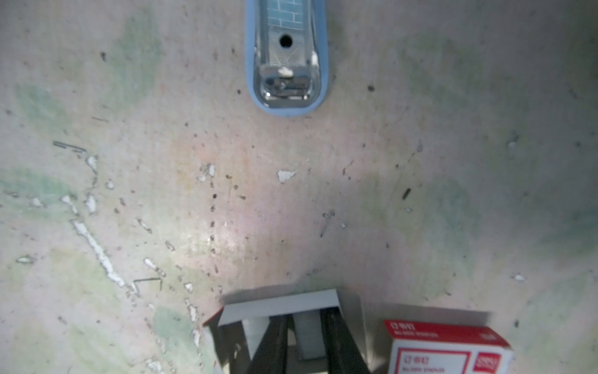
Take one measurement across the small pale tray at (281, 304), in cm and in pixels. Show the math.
Physical span ≈ 7.0 cm
Edges: (212, 346), (364, 325)
Span in the image = √((364 - 212)² + (346 - 325)²) = 153 px
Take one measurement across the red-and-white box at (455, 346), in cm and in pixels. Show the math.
Physical span ≈ 5.1 cm
Edges: (391, 346), (510, 346)
Span in the image = 510 - 391 = 119 px
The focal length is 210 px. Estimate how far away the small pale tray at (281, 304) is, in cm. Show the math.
Distance = focal length · physical span / span in the image = 210 · 7.0 / 153 = 9.6 cm
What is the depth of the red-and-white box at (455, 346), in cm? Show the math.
Distance = focal length · physical span / span in the image = 210 · 5.1 / 119 = 9.0 cm
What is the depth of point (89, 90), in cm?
7.9
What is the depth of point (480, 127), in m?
0.08
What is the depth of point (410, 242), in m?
0.09
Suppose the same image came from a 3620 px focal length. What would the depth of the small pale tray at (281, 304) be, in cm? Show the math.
Distance = focal length · physical span / span in the image = 3620 · 7.0 / 153 = 165.6 cm
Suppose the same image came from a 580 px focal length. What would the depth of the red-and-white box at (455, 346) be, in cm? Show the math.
Distance = focal length · physical span / span in the image = 580 · 5.1 / 119 = 24.9 cm
